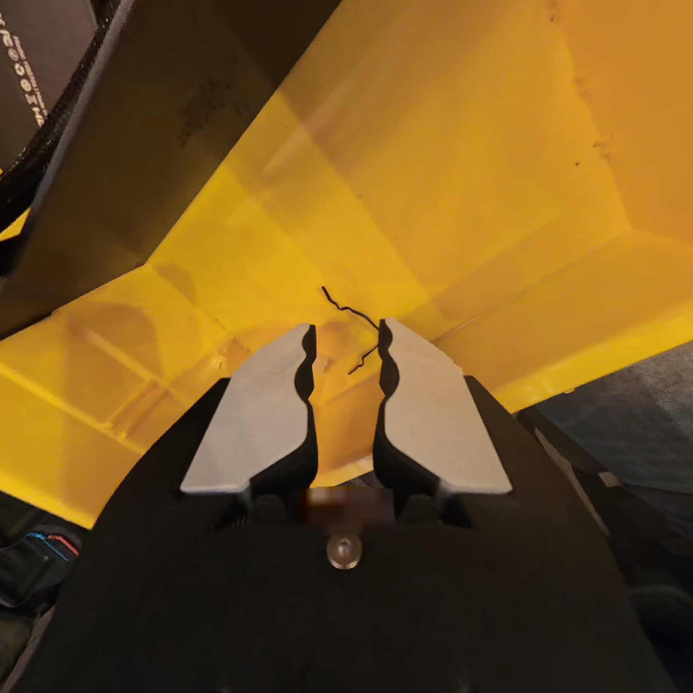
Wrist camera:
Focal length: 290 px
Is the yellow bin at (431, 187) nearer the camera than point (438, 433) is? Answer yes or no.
No

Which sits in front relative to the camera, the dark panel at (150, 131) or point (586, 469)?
The dark panel at (150, 131)

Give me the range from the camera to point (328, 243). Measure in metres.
0.137 metres

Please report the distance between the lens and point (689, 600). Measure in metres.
0.148 metres

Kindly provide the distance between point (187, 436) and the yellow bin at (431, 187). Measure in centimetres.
12.5 centimetres

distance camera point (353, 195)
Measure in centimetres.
12.5 centimetres

